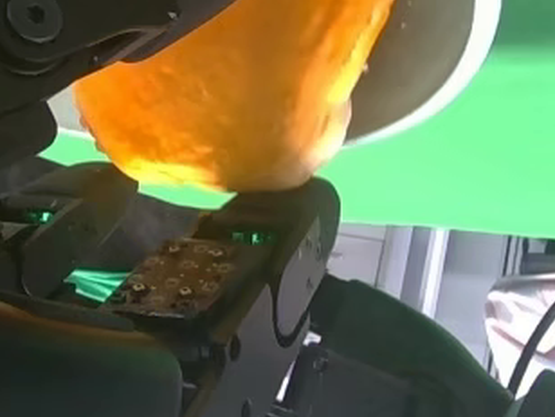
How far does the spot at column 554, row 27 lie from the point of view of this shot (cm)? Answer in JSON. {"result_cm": 28.6}
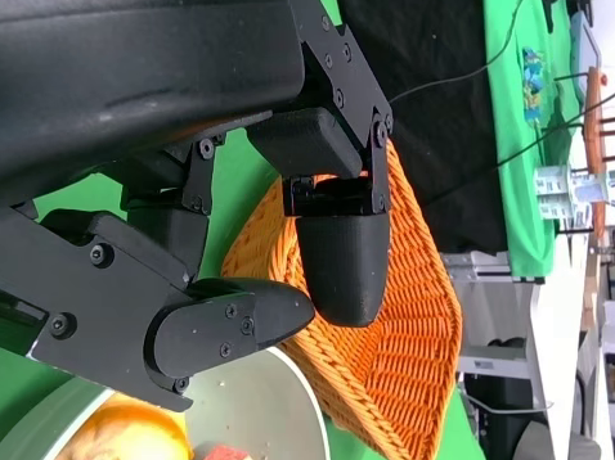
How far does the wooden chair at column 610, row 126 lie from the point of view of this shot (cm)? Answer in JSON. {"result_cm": 106.7}
